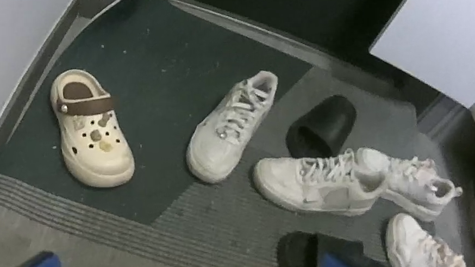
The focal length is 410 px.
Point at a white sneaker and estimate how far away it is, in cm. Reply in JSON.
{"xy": [232, 127], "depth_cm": 75.5}
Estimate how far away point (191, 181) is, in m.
0.745
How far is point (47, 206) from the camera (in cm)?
62.7
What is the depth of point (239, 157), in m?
0.769
